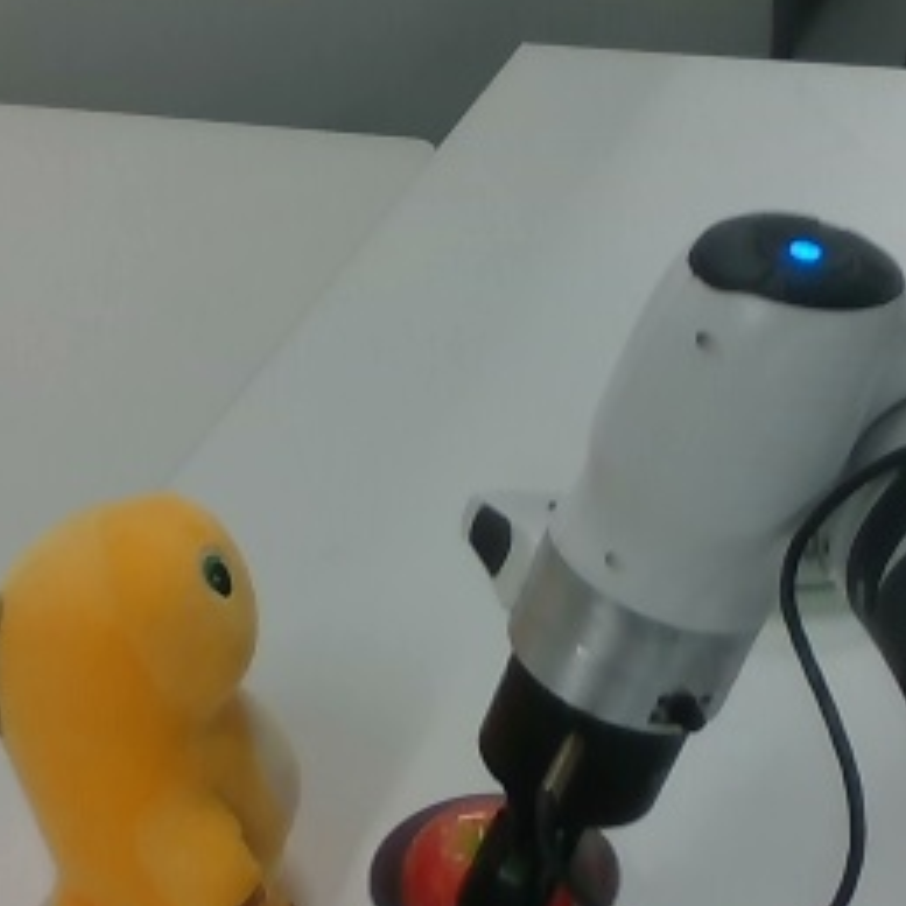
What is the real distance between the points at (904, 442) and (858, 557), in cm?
4.2
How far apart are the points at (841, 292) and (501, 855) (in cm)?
24.9
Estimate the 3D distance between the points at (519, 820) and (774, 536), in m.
0.15
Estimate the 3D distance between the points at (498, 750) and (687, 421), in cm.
16.2
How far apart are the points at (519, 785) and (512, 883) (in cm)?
3.7
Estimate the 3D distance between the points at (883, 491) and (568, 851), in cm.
19.5
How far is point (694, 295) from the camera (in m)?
0.70
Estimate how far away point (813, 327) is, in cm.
68.3
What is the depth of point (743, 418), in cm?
69.6
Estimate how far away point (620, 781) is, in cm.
78.8
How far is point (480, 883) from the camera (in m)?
0.78
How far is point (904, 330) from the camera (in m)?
0.71
